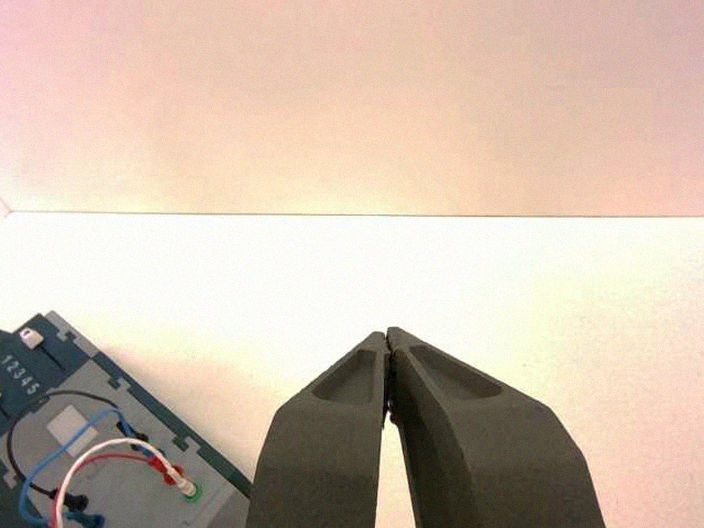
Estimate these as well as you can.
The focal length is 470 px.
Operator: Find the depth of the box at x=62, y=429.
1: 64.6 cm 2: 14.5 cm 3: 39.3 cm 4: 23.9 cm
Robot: 3
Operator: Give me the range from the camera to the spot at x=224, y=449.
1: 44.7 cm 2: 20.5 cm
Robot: 1
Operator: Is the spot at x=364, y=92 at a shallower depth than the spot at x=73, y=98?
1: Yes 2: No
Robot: 1
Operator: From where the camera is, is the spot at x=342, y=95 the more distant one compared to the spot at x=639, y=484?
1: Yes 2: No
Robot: 1
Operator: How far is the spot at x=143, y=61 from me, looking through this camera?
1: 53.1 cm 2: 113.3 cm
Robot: 1
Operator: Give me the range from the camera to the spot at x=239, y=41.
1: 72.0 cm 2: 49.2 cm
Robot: 2
